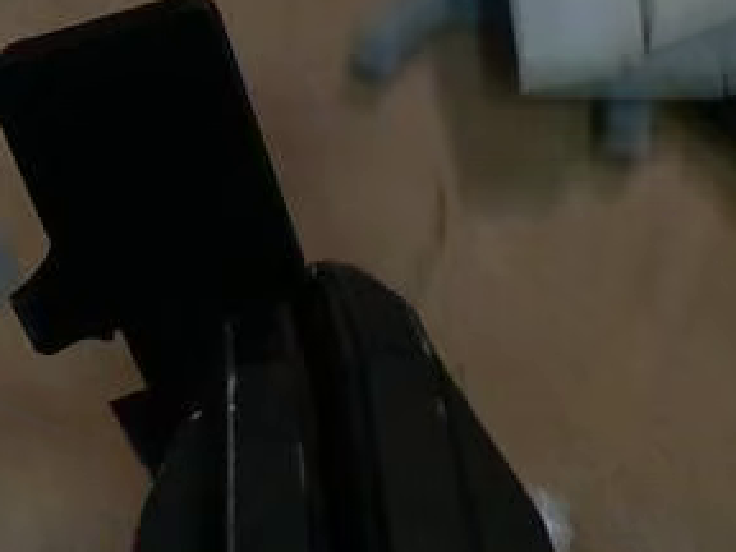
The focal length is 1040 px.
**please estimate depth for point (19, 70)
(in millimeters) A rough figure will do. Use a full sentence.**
Looking through the camera, point (19, 70) is about 109 mm away.

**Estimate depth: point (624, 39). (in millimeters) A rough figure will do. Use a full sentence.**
The camera depth at point (624, 39) is 239 mm.

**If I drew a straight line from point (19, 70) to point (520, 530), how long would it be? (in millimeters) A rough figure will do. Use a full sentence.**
Measured in 3D, the distance from point (19, 70) to point (520, 530) is 71 mm.

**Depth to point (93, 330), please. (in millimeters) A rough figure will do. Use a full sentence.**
The camera depth at point (93, 330) is 119 mm.

